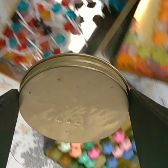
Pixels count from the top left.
Q1. Lateral offset, tool tip to the lollipop tin @ (81,38)?
A1. Close to 0.8 cm to the right.

Q2. Under 3 cm from my fingertips to the round lid @ (73,96)? (Y/N)
A2. Y

Q3. Would the gripper still be short of the lollipop tin @ (81,38) after advancing 8 cm in the direction it points? (Y/N)
A3. Y

